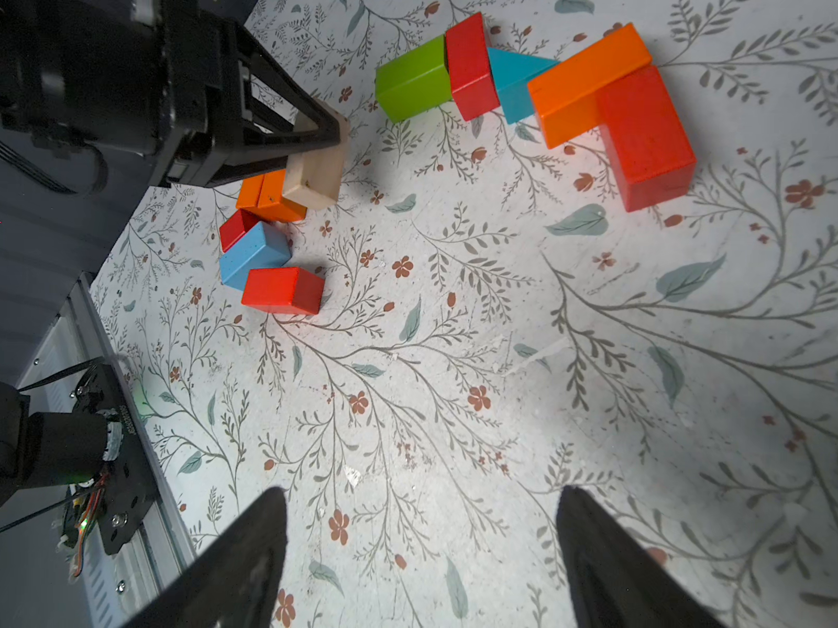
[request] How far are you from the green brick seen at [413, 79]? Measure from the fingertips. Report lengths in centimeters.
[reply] 27.0 cm
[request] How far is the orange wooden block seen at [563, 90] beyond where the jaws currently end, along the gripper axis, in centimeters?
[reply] 17.3 cm
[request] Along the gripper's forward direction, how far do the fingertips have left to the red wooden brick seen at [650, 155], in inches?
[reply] 4.9 in
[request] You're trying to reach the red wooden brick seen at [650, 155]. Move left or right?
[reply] Right
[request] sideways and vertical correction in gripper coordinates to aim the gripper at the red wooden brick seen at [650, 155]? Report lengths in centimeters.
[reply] Right: 10.8 cm, up: 7.3 cm
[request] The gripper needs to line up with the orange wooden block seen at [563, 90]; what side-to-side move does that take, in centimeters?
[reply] Right: 7.7 cm
